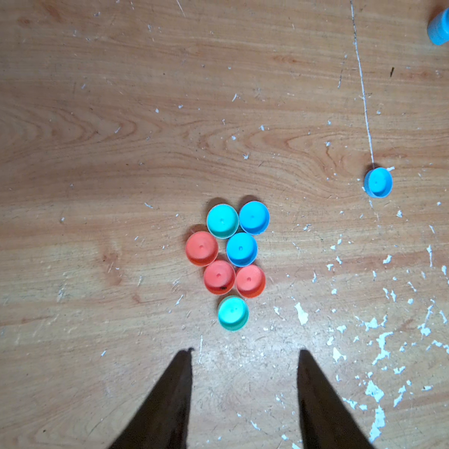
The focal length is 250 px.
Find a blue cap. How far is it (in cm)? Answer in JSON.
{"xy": [254, 212], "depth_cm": 21.7}
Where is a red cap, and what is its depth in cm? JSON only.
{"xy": [249, 277], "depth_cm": 21.7}
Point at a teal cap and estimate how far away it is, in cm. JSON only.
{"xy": [234, 312], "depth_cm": 21.5}
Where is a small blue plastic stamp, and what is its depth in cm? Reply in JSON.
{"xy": [445, 27], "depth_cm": 24.2}
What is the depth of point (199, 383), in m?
0.212
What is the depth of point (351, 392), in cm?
24.6
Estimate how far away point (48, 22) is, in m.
0.183
